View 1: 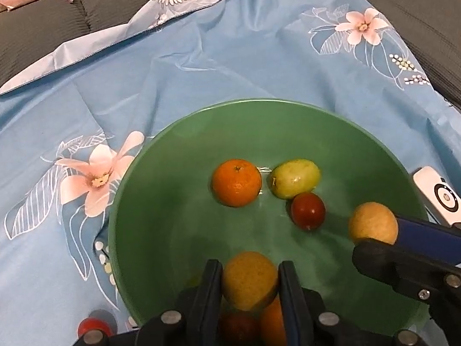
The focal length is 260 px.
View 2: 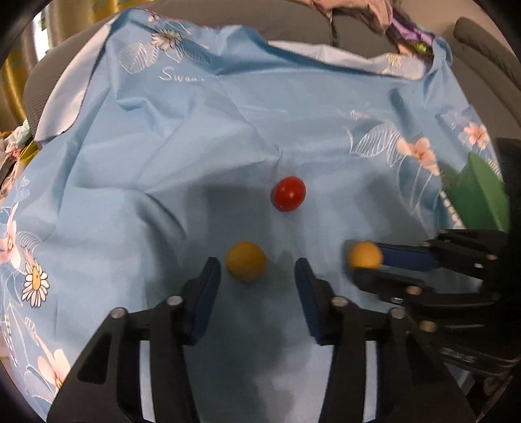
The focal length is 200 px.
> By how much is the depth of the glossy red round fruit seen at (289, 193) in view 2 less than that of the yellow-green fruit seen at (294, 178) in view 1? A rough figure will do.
0.07m.
